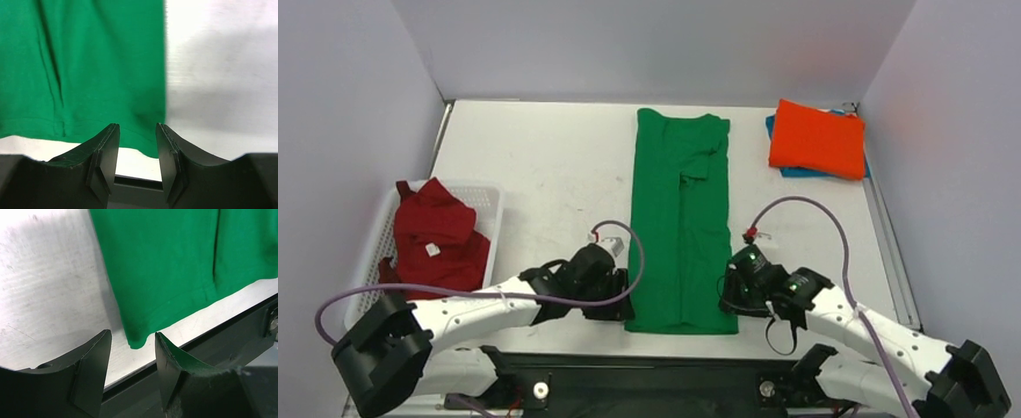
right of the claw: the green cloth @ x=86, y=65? Nope
